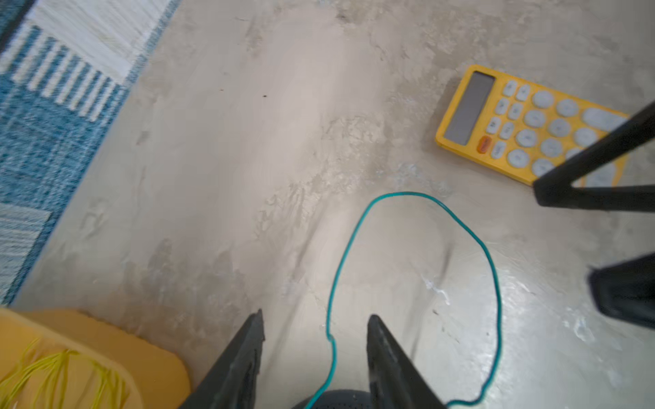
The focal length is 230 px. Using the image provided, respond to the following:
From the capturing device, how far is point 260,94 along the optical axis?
299 millimetres

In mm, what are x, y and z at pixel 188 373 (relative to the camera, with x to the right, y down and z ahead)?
(-128, 167, 234)

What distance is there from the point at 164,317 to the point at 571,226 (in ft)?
1.31

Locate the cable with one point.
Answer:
(408, 193)

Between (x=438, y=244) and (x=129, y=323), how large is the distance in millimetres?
343

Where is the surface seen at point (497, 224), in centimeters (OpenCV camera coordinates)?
(16.4, 2.2, 20.5)

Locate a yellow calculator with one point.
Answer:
(524, 123)

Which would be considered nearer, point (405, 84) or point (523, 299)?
point (523, 299)

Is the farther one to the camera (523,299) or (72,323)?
(72,323)

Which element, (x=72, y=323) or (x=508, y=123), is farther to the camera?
(x=72, y=323)

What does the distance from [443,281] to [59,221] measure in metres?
0.49

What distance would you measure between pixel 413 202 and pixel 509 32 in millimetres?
203

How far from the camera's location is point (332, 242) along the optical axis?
233mm

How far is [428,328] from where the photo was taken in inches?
7.78

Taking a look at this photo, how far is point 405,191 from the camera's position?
0.23 m

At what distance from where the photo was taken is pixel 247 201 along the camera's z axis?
0.872 ft

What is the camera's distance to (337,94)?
274mm

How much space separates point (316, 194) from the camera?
0.25 metres

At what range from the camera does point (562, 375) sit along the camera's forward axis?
0.17 m
